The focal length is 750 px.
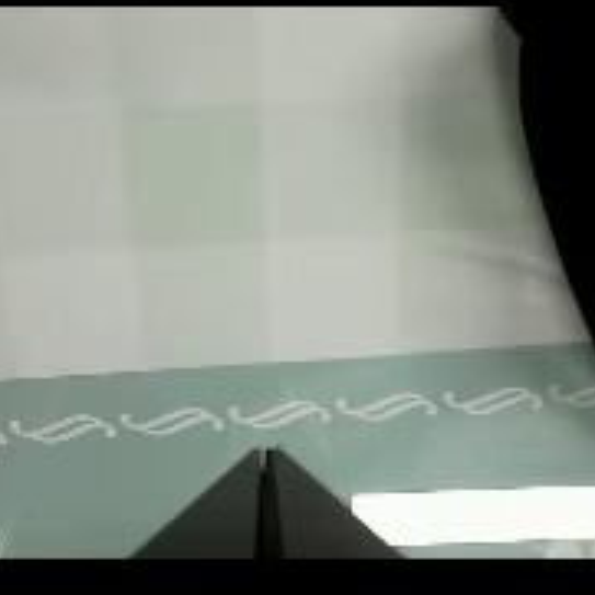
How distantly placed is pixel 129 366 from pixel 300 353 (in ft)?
0.191

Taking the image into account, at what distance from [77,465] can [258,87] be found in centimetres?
14.4

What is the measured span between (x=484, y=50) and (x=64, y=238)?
0.139 metres

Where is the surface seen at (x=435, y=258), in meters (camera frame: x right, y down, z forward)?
(0.045, -0.013, 0.250)

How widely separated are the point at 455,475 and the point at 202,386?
10.2 cm

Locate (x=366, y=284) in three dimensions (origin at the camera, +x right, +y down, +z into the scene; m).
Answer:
(0.023, -0.004, 0.250)

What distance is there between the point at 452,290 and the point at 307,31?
0.096 metres

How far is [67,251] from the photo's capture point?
0.233 metres

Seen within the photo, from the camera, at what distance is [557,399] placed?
0.277 meters

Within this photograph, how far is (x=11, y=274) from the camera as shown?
0.764 feet

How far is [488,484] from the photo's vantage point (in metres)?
0.287

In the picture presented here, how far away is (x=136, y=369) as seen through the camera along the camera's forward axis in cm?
25.3

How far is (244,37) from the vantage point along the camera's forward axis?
21.7cm

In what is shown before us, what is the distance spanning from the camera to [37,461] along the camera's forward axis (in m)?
0.261

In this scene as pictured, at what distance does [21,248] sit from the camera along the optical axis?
0.230 metres

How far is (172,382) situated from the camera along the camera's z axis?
257mm

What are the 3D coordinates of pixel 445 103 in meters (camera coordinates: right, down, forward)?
(0.045, -0.059, 0.233)

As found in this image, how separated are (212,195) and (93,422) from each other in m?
0.091
